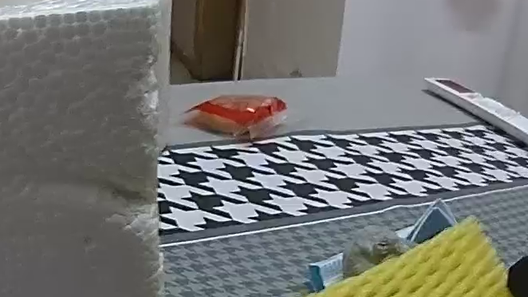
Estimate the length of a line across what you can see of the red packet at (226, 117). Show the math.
Actual size ≈ 9.4 cm
Edges: (184, 117), (286, 117)
Size in pixels = 286 - 184 = 102 px
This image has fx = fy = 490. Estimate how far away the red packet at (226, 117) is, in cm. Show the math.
Distance from the camera = focal length * actual size / size in pixels = 490 * 9.4 / 102 = 45.2 cm
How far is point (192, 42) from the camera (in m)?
2.921
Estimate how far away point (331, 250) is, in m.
0.296
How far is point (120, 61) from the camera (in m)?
0.099
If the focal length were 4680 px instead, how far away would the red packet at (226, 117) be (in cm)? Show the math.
Distance from the camera = focal length * actual size / size in pixels = 4680 * 9.4 / 102 = 431.3 cm
